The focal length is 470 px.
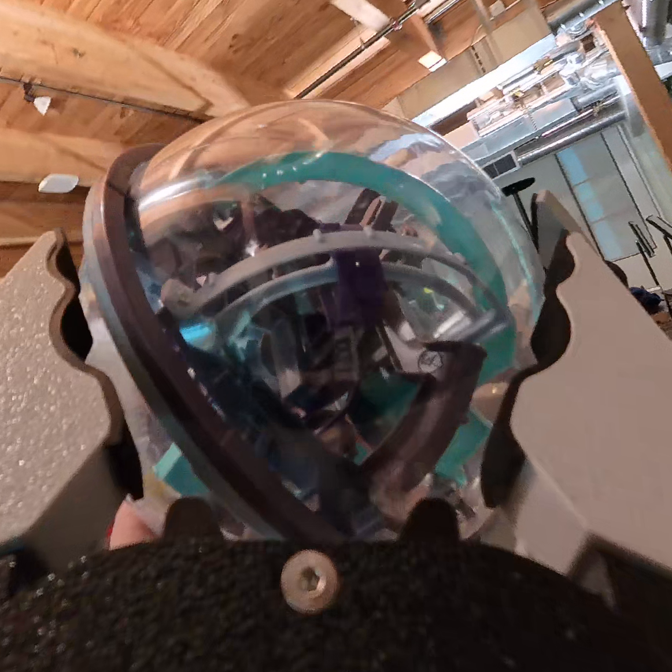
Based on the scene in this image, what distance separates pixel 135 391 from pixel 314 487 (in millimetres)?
48

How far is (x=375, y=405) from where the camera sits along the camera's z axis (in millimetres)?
116

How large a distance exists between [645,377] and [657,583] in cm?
3.5

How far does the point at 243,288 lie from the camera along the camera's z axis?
11.1 centimetres

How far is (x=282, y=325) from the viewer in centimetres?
11.3

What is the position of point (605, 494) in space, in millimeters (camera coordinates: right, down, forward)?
(36, 20, 69)

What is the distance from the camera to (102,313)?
103 mm

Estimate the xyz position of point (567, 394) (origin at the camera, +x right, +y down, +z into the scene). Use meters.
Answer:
(0.038, 0.009, 0.081)

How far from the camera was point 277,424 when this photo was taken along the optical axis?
4.24 inches

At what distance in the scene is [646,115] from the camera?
322.9 cm

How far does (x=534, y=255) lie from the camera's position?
14.3cm

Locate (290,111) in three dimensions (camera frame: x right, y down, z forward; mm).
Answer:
(-14, -70, 134)

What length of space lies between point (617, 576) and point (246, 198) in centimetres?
10.2

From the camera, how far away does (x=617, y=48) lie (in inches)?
125.89

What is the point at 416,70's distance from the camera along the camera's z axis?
4.00 meters
